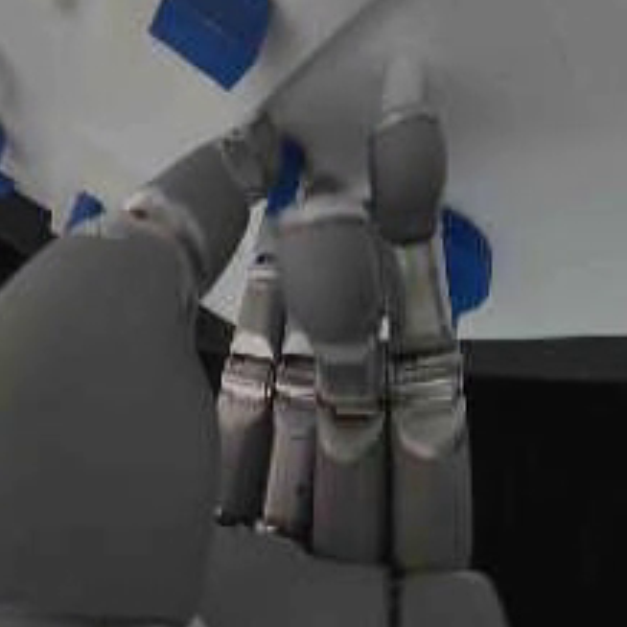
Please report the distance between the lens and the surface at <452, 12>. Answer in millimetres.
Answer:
79mm.
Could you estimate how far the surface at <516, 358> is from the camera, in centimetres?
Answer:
Its depth is about 24cm.
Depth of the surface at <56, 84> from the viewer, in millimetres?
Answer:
The depth is 126mm.
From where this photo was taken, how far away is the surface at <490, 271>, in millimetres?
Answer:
Around 149mm.
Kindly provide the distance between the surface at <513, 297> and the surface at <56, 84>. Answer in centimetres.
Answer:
approx 21cm
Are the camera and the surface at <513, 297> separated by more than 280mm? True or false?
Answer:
false
